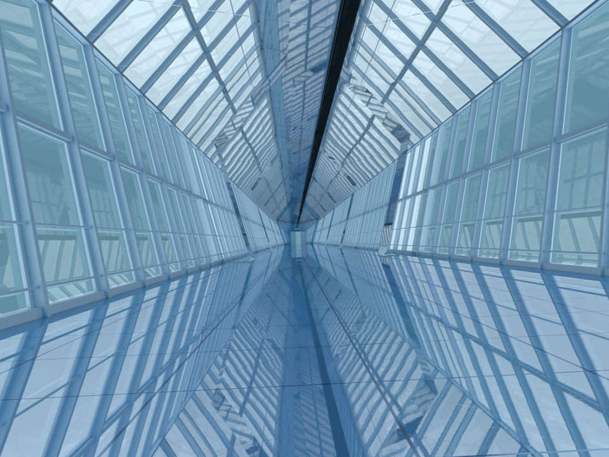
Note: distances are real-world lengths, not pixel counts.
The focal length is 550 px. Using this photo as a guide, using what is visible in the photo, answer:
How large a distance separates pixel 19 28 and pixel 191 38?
104 ft

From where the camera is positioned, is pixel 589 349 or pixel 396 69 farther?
pixel 396 69

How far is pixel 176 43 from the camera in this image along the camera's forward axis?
941 cm

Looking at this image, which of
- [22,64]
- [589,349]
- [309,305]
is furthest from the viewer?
[22,64]

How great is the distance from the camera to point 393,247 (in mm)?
20814

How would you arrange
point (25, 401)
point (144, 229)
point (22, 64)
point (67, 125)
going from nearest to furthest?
point (25, 401) < point (67, 125) < point (144, 229) < point (22, 64)

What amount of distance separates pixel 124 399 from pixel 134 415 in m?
0.28

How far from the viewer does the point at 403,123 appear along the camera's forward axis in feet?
58.3

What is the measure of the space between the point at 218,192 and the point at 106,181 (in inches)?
330

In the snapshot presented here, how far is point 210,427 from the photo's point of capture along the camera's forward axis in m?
2.35

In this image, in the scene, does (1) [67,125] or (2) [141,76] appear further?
(2) [141,76]

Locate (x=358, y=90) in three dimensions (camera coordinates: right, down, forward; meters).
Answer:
(1.18, -2.88, 11.69)

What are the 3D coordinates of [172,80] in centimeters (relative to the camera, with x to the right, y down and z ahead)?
(-304, -326, 1226)

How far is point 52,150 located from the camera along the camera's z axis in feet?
95.9

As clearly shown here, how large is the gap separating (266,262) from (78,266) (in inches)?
422

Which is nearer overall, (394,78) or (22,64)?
(394,78)

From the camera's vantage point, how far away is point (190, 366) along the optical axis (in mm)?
3423

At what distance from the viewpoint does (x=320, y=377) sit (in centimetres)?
305

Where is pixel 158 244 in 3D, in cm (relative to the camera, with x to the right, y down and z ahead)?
(-305, 30, 1221)

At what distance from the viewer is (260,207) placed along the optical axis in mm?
58942

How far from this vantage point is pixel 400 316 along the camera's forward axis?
509 centimetres

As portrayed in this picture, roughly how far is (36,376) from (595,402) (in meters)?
2.73

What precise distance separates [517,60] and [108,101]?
2371cm
